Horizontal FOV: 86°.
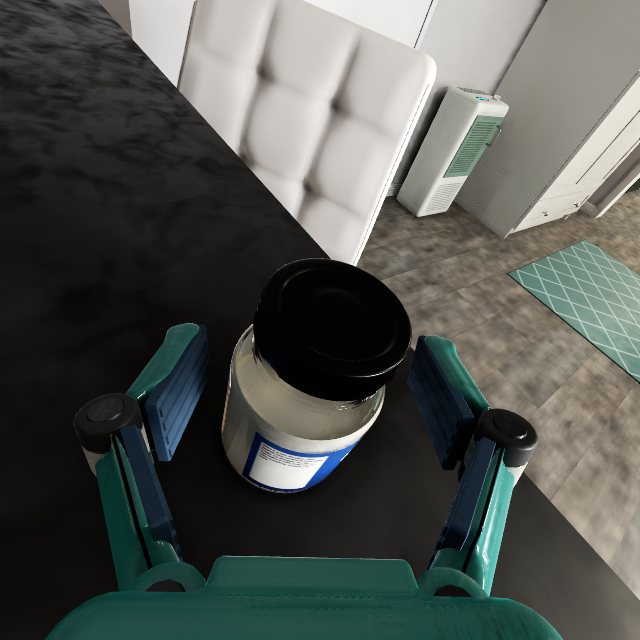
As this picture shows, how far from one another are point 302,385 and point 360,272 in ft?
0.154

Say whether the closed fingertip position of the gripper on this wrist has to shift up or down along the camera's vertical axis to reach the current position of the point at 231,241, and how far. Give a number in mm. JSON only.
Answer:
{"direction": "up", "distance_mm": 76}

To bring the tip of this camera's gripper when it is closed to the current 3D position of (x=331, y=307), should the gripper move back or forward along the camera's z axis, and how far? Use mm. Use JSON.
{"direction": "back", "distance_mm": 29}

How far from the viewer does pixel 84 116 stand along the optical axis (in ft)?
1.039

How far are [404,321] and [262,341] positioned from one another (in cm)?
4.6

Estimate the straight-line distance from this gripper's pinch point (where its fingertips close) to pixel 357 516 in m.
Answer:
0.078

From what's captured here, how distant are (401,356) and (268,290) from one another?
4.4cm

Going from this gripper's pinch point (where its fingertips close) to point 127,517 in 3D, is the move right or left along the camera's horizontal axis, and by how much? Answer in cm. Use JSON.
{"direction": "left", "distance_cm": 3.7}

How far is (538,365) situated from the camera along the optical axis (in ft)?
4.701

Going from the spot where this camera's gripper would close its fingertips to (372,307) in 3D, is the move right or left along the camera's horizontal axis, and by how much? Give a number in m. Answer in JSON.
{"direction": "right", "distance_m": 0.021}

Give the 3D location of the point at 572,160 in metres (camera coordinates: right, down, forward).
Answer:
(1.307, -0.826, 1.775)

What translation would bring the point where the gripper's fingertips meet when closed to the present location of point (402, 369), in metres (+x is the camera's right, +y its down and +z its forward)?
(0.056, 0.015, 0.086)

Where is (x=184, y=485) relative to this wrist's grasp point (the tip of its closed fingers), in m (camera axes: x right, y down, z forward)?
(-0.054, 0.053, 0.010)

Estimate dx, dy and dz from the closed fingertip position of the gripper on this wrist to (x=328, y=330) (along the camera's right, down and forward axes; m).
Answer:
(0.006, -0.014, -0.035)

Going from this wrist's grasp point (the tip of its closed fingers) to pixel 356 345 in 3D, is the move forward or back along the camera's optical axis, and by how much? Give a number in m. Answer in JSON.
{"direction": "back", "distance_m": 0.035}

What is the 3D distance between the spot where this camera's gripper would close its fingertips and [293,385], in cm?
3.8

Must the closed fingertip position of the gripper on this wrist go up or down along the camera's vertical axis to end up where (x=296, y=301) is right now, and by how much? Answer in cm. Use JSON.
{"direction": "up", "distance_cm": 2.2}

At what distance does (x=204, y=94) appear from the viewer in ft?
1.916

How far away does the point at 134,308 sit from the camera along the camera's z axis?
19.6cm

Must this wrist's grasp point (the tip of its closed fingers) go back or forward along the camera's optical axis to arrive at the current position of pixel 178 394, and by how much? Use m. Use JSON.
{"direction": "back", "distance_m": 0.027}
